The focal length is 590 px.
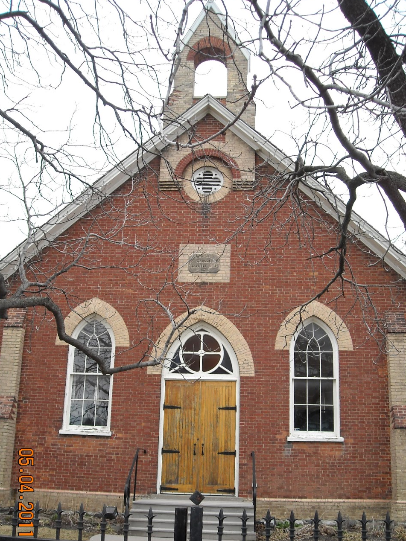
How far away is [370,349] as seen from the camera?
12.3 metres

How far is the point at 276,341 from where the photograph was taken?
40.7 ft

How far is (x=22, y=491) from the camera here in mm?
11710

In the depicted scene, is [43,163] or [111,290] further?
[111,290]

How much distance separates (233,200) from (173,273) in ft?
7.04

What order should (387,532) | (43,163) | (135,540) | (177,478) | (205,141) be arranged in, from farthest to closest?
(177,478), (135,540), (43,163), (205,141), (387,532)

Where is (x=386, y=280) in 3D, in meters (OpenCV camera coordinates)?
(3.88, 0.20, 12.60)

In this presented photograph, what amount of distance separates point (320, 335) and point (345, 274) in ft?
4.72

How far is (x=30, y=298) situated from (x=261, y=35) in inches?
146

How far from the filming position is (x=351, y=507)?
450 inches

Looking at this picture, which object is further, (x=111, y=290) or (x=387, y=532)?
(x=111, y=290)

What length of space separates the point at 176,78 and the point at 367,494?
10549 millimetres

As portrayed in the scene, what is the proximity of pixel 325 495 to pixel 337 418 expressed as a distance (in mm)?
1502

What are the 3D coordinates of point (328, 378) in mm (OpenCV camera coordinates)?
(2600, 2234, 12288)

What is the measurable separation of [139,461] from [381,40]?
887 cm

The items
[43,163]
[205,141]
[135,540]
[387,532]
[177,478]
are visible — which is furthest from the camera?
[177,478]

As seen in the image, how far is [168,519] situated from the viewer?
424 inches

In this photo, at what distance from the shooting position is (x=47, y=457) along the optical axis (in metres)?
12.1

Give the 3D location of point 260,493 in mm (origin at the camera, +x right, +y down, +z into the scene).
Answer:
(1115, 4350, 11594)

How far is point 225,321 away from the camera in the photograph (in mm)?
12541

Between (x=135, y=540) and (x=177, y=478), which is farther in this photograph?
(x=177, y=478)

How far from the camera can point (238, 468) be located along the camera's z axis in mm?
11795

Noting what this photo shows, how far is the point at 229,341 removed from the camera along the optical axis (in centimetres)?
1252
